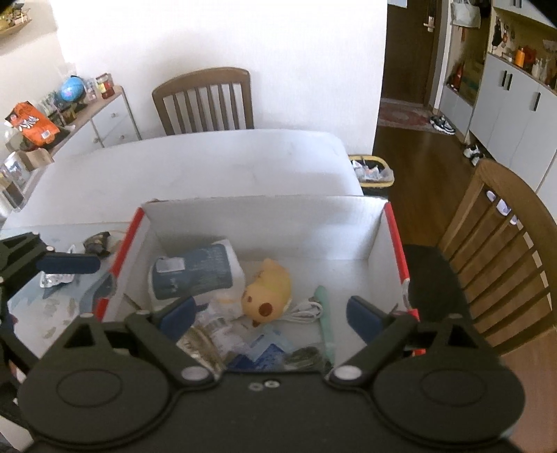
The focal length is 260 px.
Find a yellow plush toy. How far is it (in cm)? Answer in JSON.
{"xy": [265, 299], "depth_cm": 24.8}
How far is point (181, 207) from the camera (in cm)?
26.6
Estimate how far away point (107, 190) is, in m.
0.46
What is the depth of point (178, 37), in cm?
76.6
